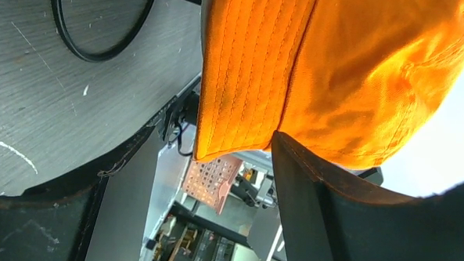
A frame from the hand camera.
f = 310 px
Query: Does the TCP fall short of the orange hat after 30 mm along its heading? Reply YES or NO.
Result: YES
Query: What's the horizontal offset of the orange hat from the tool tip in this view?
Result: 64 mm to the right
